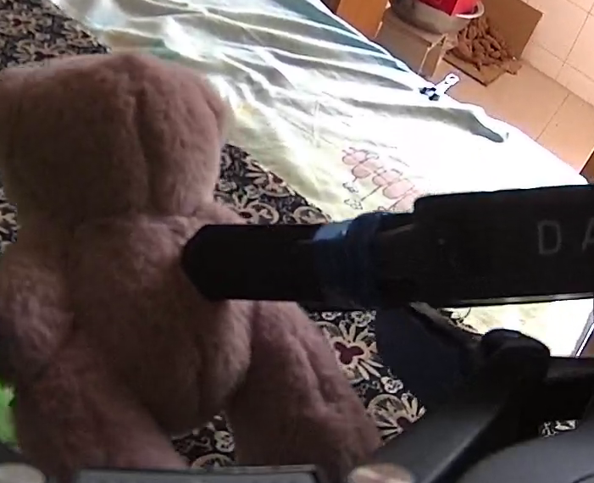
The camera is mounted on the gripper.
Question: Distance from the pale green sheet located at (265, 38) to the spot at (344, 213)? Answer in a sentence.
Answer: The actual distance between the spot at (344, 213) and the pale green sheet located at (265, 38) is close to 29.5 cm.

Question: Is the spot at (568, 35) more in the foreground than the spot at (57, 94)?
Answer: nope

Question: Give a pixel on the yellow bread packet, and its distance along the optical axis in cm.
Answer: The camera can't see the yellow bread packet from here.

